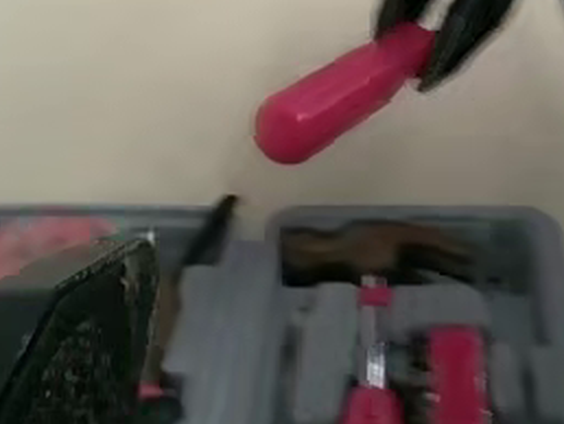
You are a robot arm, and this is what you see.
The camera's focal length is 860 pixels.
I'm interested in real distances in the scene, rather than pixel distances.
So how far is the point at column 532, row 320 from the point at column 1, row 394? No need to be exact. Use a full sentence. As the crow flies, the point at column 532, row 320 to the point at column 1, row 394 is 0.26 m.
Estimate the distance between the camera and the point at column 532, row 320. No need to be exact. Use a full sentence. The range from the camera to the point at column 532, row 320 is 0.30 m.
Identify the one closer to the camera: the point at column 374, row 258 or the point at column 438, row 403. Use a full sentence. Comparing the point at column 374, row 258 with the point at column 438, row 403, the nearer to the camera is the point at column 438, row 403.
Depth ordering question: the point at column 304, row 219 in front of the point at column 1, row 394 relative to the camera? No
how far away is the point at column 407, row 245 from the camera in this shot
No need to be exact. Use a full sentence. Relative to the camera, the point at column 407, row 245 sits at a depth of 0.33 m.
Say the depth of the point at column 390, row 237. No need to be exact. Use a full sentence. Seen from the camera, the point at column 390, row 237 lies at a depth of 0.33 m.
